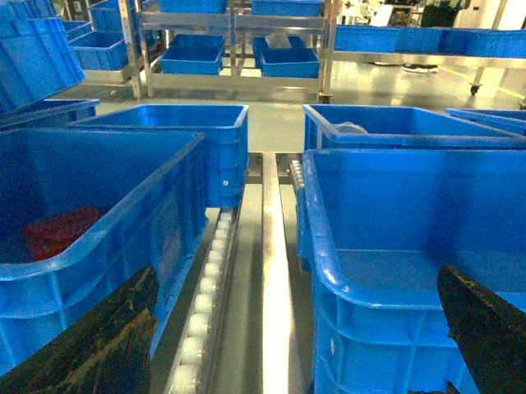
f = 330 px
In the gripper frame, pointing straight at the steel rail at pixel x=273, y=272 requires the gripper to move down.
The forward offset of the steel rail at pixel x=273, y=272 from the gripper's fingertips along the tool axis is 273 millimeters.
